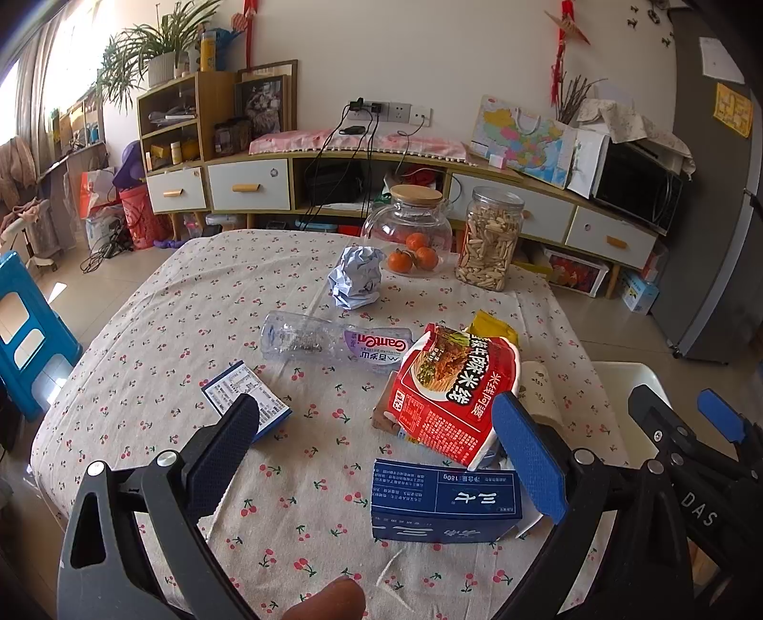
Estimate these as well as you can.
1. So to get the dark blue box at (x=443, y=501) to the small blue-edged carton at (x=236, y=383), are we moving it closer to the camera or farther from the camera?
Farther.
2. Moving the small blue-edged carton at (x=236, y=383) toward the dark blue box at (x=443, y=501): up or down, as seen in the picture?
Down.
3. For the cherry-print cloth at (x=157, y=343) to end up at the crumpled paper ball, does it shift right or left?
Right.
